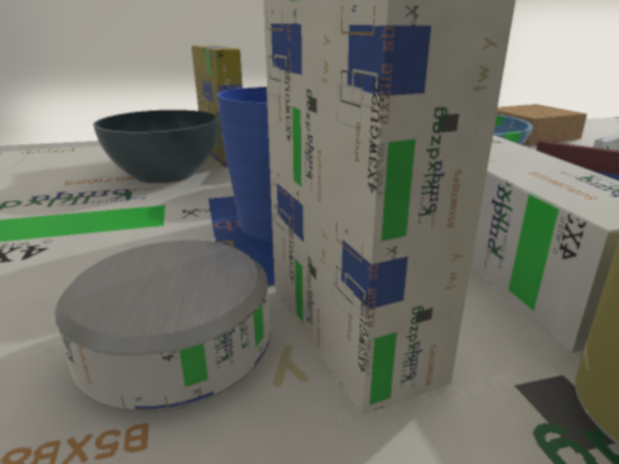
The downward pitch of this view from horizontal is 25°.
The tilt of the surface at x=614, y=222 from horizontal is 1°.
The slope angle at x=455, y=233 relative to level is 90°.
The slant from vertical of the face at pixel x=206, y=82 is 0°.
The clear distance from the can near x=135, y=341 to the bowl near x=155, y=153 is 0.17 metres.
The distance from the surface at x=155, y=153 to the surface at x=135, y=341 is 0.26 metres.
